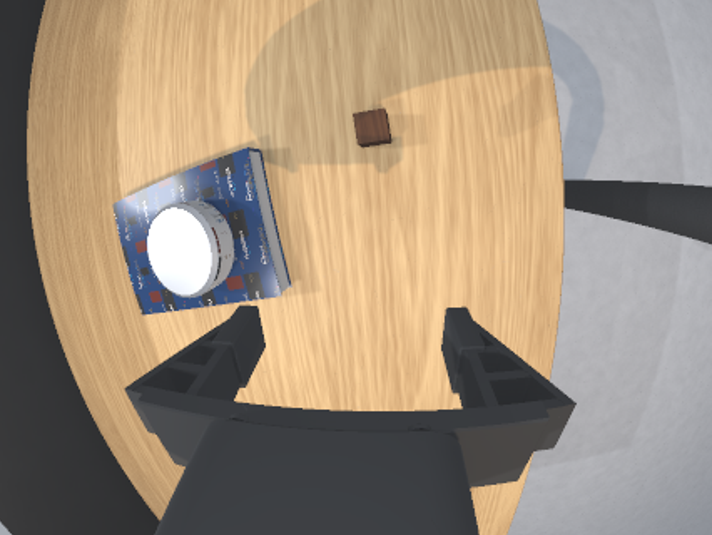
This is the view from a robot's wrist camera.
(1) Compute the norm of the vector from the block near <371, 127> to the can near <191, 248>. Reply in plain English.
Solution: The actual distance between the block near <371, 127> and the can near <191, 248> is close to 17.7 centimeters.
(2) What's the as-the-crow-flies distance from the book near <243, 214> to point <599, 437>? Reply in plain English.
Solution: The real-world distance between the book near <243, 214> and point <599, 437> is approximately 162.6 centimeters.
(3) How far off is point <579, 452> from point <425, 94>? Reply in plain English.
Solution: Between point <425, 94> and point <579, 452>, the distance is 160.4 centimeters.
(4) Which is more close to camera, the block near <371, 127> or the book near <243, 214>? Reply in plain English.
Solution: Of the two, the block near <371, 127> and the book near <243, 214>, the one nearest the camera is the block.
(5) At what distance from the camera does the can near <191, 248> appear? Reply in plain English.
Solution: From the lens, the can near <191, 248> is about 25.3 centimeters away.
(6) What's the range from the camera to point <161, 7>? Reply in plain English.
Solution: From the lens, point <161, 7> is about 26.1 centimeters away.
